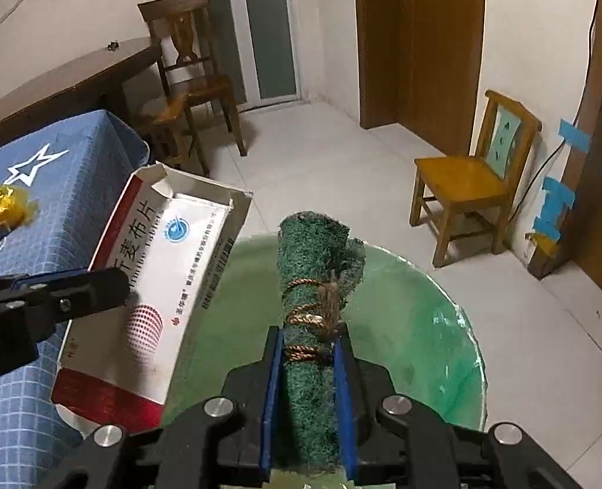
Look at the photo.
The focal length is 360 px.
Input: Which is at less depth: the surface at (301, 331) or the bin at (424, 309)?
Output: The surface at (301, 331)
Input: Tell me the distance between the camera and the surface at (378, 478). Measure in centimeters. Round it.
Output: 6 cm
